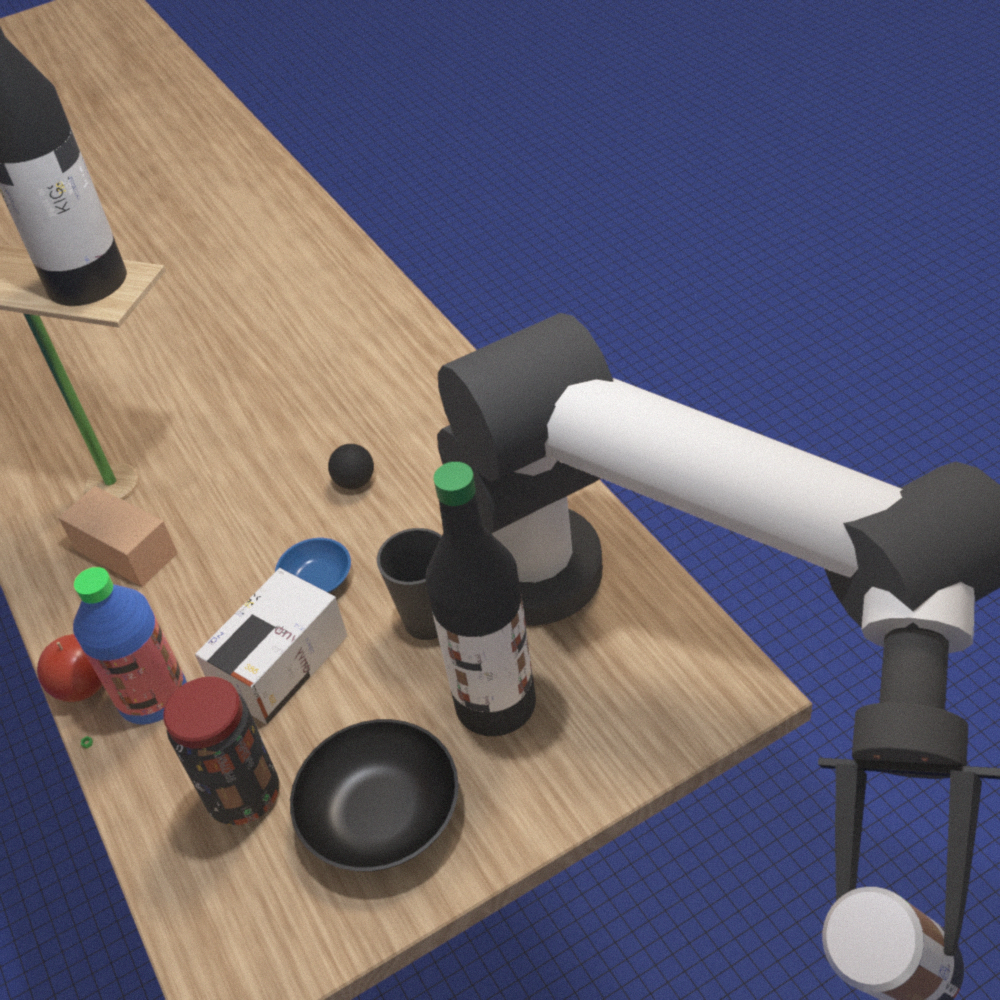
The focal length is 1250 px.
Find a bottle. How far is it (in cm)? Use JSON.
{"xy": [478, 613], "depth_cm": 100.2}
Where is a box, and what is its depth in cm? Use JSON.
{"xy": [118, 535], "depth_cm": 128.3}
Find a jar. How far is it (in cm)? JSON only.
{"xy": [221, 750], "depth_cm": 101.2}
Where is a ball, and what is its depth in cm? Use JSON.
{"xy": [350, 466], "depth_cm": 133.2}
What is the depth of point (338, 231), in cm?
170.9
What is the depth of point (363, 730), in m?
1.120
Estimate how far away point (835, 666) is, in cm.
196.5
